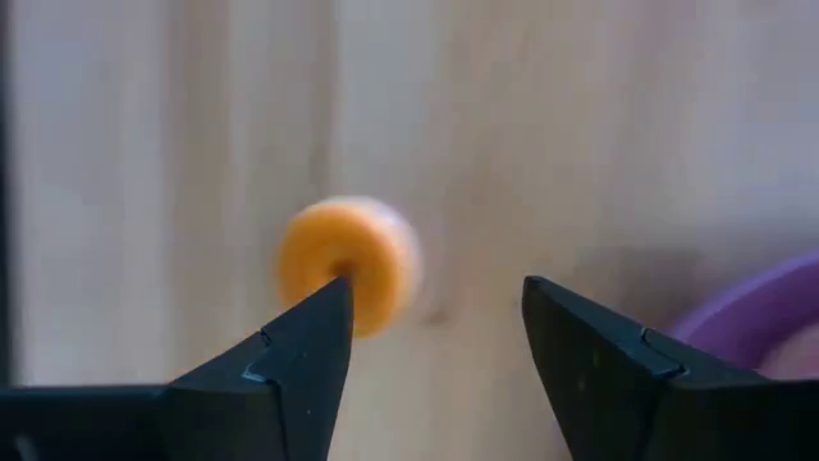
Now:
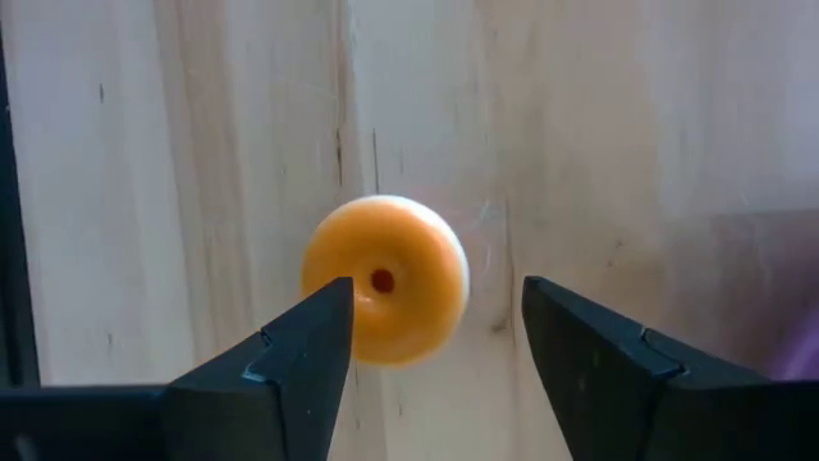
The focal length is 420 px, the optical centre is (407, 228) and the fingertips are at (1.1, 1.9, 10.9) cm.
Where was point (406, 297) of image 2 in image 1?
[365, 289]
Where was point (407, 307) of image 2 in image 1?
[364, 298]
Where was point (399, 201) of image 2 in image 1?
[368, 201]
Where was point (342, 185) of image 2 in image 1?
[316, 183]
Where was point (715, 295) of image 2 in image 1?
[616, 299]
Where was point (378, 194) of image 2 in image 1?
[349, 193]
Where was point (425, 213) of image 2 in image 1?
[389, 213]
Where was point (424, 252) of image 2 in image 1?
[386, 248]
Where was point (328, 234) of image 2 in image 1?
[303, 229]
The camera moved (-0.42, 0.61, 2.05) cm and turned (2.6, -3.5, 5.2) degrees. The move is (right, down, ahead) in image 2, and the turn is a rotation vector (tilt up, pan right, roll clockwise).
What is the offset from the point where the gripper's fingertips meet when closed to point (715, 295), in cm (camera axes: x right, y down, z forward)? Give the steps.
In image 1: (616, 299)
Lens distortion: small
With the camera's turn undone = (616, 299) rotated by (-2.6, 3.5, -5.2) degrees = (658, 300)
Shift in x = 658 − 715 = -57 px
Pixels from centre = 658 − 407 = 251 px
Depth = (focal length × move right − pixels from centre × move ahead) / shift = (420 × (-0.42) − 251 × 2.05) / (-57) = (-176.4 − 514.55) / (-57) = -690.95 / (-57) = 12.1 cm
Right of the camera = (x − centre x) × depth / focal length = (715 − 407) × 12.1 / 420 = 8.9 cm
Down from the camera = (y − centre y) × depth / focal length = (295 − 228) × 12.1 / 420 = 1.9 cm
Offset = (right, down, depth) − fingertips = (8.9, 1.9, 12.1) − (1.1, 1.9, 10.9) = (7.8, 0.0, 1.2) cm
If I closed now, would that point be between the fingertips? no
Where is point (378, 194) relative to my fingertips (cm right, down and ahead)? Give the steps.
In image 1: (349, 193)
Lens distortion: small
With the camera's turn undone = (349, 193) rotated by (-2.6, 3.5, -5.2) degrees = (373, 216)
Shift in y = 216 − 194 = 22 px
Pixels from centre = 216 − 228 = -12 px
Depth = (focal length × move down − pixels from centre × move ahead) / shift = (420 × 0.61 − (-12) × 2.05) / 22 = (256.2 − (-24.6)) / 22 = 280.8 / 22 = 12.8 cm
Right of the camera = (x − centre x) × depth / focal length = (378 − 407) × 12.8 / 420 = -0.9 cm
Down from the camera = (y − centre y) × depth / focal length = (194 − 228) × 12.8 / 420 = -1.0 cm
Offset = (right, down, depth) − fingertips = (-0.9, -1.0, 12.8) − (1.1, 1.9, 10.9) = (-2.0, -2.9, 1.9) cm
If I closed now, would that point be between the fingertips? no
